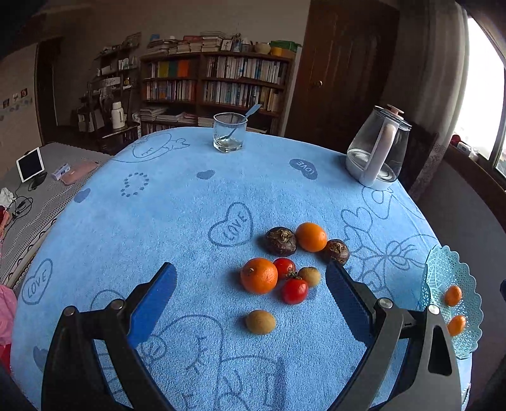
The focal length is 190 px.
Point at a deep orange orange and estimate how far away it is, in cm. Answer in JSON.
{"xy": [259, 273], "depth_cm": 18.3}
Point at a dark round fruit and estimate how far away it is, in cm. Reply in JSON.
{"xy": [280, 239], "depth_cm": 23.1}
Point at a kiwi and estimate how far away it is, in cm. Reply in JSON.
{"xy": [261, 321], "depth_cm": 15.6}
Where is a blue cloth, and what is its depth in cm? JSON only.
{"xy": [174, 200], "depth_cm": 27.6}
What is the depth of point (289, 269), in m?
0.20
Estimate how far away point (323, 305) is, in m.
0.19
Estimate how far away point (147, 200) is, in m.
0.26
